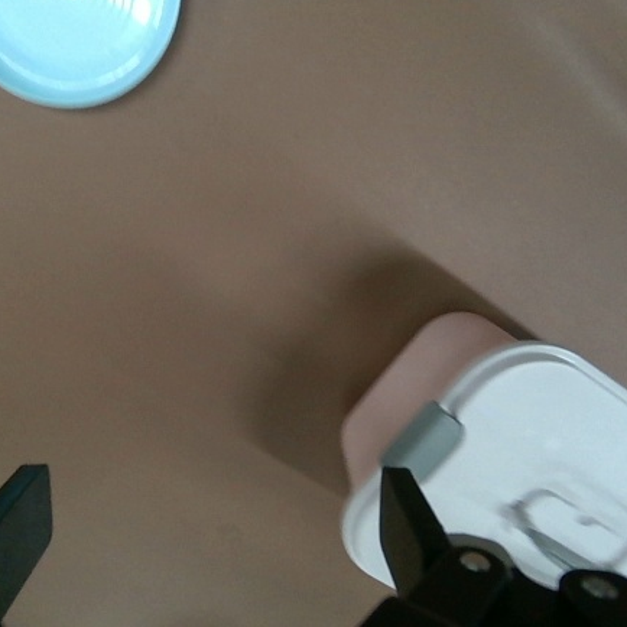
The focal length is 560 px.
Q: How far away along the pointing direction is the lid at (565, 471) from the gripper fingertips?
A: 25.3 centimeters
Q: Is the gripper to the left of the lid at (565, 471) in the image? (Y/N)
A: Y
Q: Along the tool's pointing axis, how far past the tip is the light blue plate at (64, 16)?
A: 29.6 centimeters
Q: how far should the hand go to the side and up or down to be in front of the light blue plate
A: 13.6 centimeters to the left / 25.0 centimeters up
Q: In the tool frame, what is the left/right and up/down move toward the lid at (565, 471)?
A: 25.1 centimeters to the right / 10.2 centimeters down
